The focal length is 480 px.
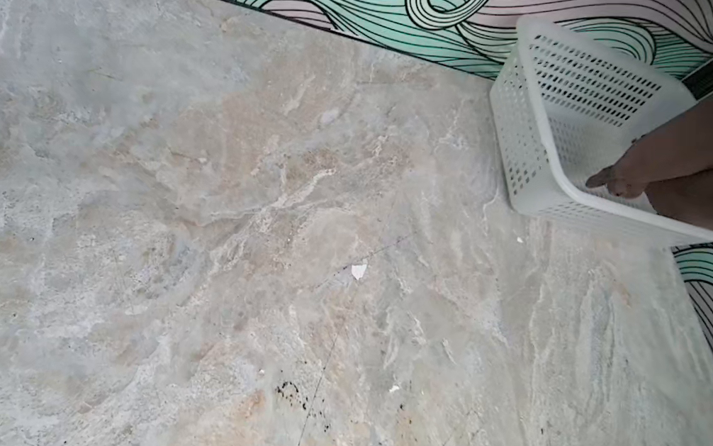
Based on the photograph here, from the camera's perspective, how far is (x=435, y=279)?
1.785 feet

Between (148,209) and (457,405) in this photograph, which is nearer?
(148,209)

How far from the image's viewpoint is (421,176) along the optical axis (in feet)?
1.967

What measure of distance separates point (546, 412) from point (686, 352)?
297 mm

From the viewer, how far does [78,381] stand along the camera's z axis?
0.337 m

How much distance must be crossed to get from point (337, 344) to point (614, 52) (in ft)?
1.875

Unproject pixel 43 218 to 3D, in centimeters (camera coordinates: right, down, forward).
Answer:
(-26.0, -0.4, 36.7)

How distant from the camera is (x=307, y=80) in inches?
22.44

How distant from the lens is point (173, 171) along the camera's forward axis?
44.0 centimetres

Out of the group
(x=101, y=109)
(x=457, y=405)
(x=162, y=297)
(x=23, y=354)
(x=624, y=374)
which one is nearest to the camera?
(x=23, y=354)

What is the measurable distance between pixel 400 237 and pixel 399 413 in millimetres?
173

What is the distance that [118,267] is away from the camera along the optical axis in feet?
1.251

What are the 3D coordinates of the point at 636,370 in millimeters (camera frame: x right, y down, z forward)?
(347, 173, 646)

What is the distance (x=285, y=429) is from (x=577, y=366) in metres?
0.374

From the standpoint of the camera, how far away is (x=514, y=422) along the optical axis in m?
0.519

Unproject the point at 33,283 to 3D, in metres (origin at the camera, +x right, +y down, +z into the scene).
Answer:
(-0.253, 0.044, 0.346)

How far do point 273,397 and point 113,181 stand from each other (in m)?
0.228

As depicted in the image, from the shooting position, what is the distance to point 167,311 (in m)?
0.388

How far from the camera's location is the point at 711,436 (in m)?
0.662

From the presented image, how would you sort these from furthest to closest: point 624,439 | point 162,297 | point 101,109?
point 624,439, point 101,109, point 162,297

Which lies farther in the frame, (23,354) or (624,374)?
(624,374)

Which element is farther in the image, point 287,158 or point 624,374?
point 624,374

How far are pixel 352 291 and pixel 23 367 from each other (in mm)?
289
